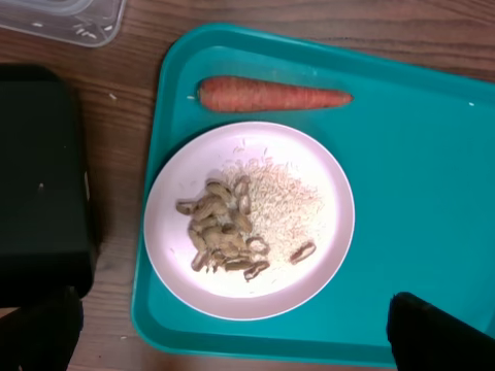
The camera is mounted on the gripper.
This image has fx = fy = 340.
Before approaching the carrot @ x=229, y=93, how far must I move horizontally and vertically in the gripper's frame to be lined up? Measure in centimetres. The gripper should go 0.5 cm left and 2.2 cm up.
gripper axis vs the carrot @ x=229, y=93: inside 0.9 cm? no
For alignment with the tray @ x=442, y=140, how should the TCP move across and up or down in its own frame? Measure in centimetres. The in-plane displacement from the gripper axis to the tray @ x=442, y=140 amounts to 19.7 cm right and 2.8 cm down.
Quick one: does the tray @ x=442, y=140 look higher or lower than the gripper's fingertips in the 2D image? The tray @ x=442, y=140 is higher in the 2D image.
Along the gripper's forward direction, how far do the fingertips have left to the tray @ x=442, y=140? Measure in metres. Something like 0.234 m.
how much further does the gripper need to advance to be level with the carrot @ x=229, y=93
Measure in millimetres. That'd be 200 mm.
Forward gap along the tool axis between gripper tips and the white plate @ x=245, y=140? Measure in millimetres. Estimated 203 mm.
